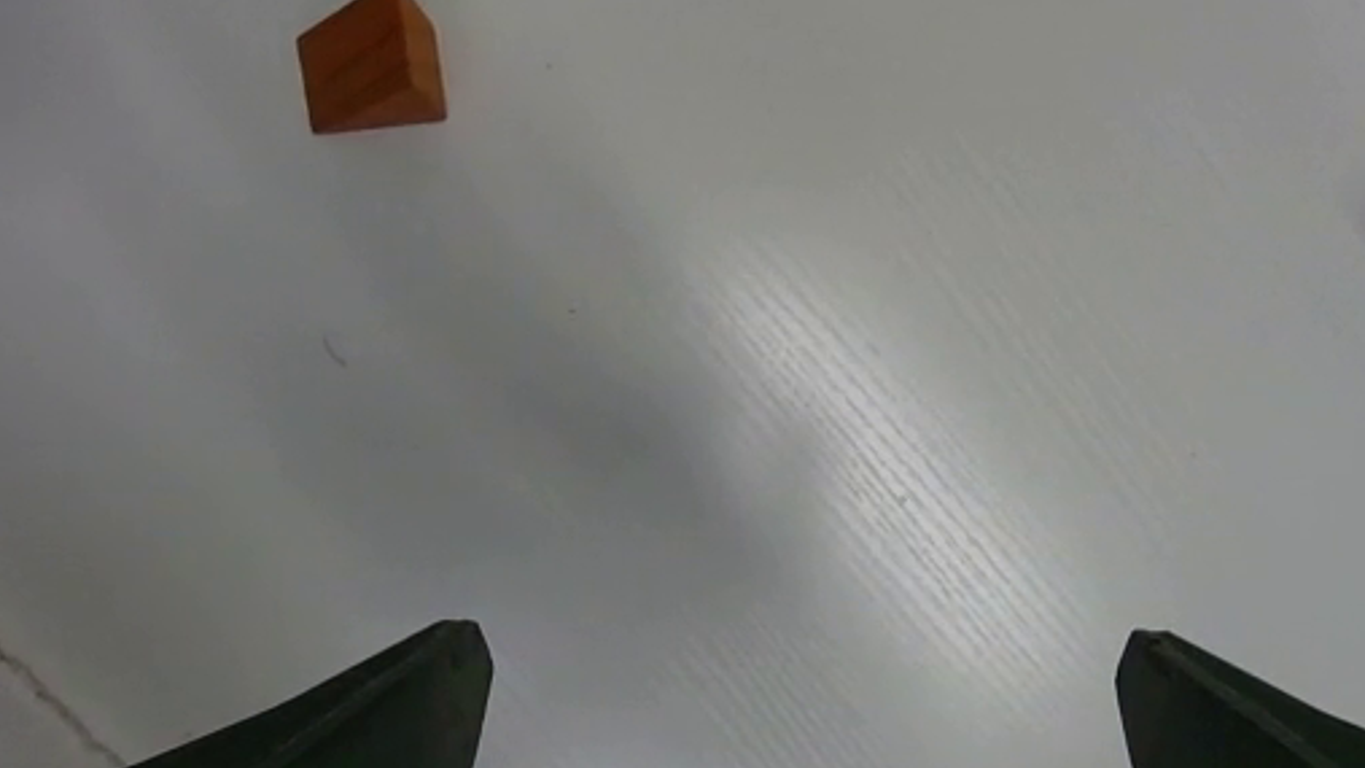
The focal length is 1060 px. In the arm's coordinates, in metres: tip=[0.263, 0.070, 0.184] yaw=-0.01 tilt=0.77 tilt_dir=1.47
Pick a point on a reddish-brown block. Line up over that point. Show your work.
Reddish-brown block: at (372, 63)
Where the gripper would land: (744, 519)
Offset right in the picture ≈ -0.104 m
Offset up in the picture ≈ 0.134 m
Picture right, in the arm's axes = (cos(yaw), sin(yaw)) = (cos(-0.01), sin(-0.01)) = (1.000, -0.010)
Picture up, in the arm's axes = (-sin(yaw), cos(yaw)) = (0.010, 1.000)
Move = offset right × picture right + offset up × picture up = -0.104 × (1.000, -0.010) + 0.134 × (0.010, 1.000) = (-0.103, 0.135) m
New position = tip + move = (0.263, 0.070) + (-0.103, 0.135) = (0.160, 0.205) m
Length of the move = √((-0.103)² + 0.135²) = 0.170 m
Lined up before the move (within 0.02 m)? 0.170 ≥ 0.02, so no
